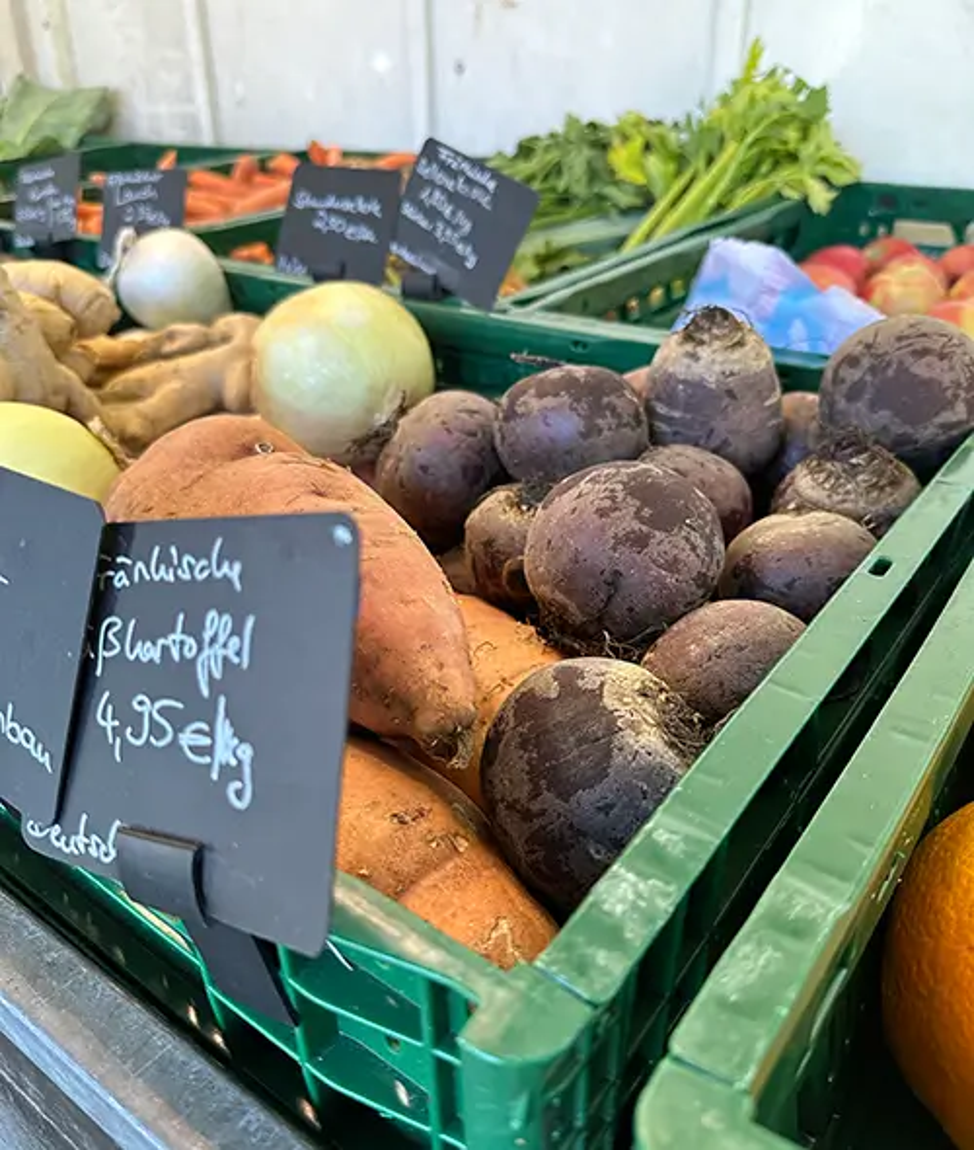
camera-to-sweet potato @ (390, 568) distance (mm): 598
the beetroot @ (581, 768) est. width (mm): 84
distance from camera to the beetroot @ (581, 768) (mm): 564
